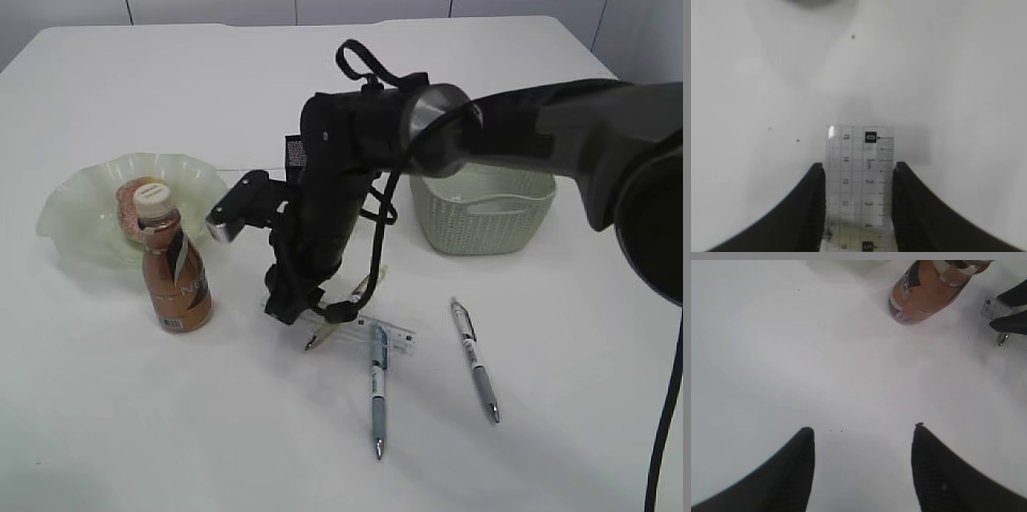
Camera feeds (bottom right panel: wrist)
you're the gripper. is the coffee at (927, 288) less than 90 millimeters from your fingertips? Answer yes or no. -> no
